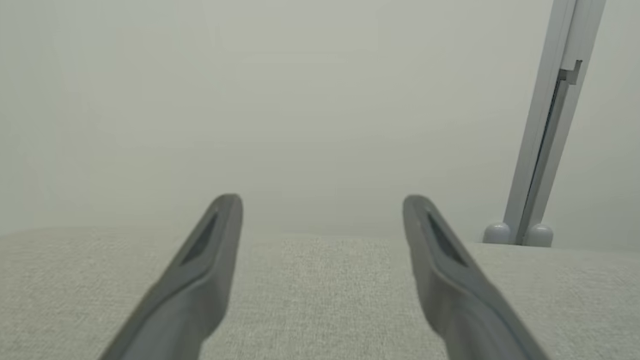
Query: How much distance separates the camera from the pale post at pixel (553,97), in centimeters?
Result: Estimated at 61.4 centimeters.
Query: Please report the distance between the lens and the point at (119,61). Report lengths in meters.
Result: Looks like 0.652 meters.
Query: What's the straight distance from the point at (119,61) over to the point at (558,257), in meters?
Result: Just about 0.641 meters.
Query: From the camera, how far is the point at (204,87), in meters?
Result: The point at (204,87) sits about 0.653 meters away.
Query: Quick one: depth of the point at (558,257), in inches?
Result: Looks like 14.6 inches.
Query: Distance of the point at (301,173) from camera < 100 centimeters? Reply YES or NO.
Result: YES.
